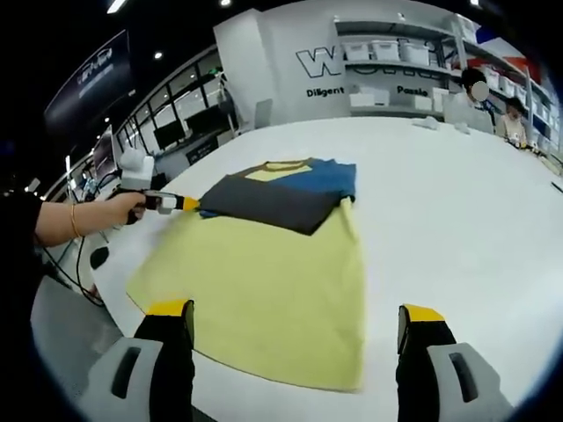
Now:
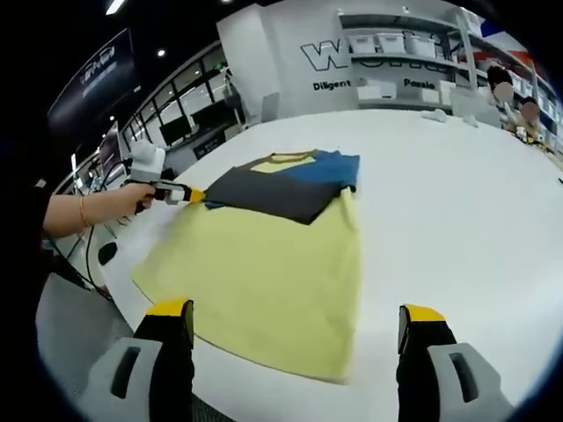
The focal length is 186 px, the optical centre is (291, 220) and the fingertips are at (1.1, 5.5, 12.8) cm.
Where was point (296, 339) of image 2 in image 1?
[298, 351]
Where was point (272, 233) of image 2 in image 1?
[269, 243]
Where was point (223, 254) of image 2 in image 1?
[217, 264]
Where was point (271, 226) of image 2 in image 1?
[270, 236]
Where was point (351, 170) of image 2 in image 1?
[349, 179]
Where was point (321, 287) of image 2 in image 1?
[323, 298]
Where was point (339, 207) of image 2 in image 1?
[340, 217]
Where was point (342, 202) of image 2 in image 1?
[342, 212]
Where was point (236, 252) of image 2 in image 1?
[231, 262]
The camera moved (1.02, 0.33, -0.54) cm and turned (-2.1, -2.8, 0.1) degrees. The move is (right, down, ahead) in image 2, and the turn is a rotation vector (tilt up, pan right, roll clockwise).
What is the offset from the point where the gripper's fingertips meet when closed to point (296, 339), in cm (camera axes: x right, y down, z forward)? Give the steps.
In image 1: (298, 351)
Lens distortion: too large to triangulate
Depth ~ 13.6 cm
Right of the camera ~ 0.4 cm
Down from the camera ~ 10.2 cm
Offset = (right, down, depth) - fingertips = (0.4, 10.2, 13.6) - (1.1, 5.5, 12.8) = (-0.7, 4.7, 0.8) cm
Between the fingers? no
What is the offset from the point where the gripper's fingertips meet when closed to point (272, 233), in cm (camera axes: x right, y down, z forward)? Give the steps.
In image 1: (269, 243)
Lens distortion: small
With the camera's turn undone = (269, 243) rotated by (2.1, 2.8, -0.1) degrees = (278, 236)
Parallax in x = 278 - 272 = 6 px, too small to triangulate
Depth ~ 24.9 cm
Right of the camera = (x - centre x) * depth / focal length = (272 - 291) * 24.9 / 186 = -2.5 cm
Down from the camera = (y - centre y) * depth / focal length = (233 - 220) * 24.9 / 186 = 1.7 cm
Offset = (right, down, depth) - fingertips = (-2.5, 1.7, 24.9) - (1.1, 5.5, 12.8) = (-3.6, -3.8, 12.1) cm
Between the fingers? no
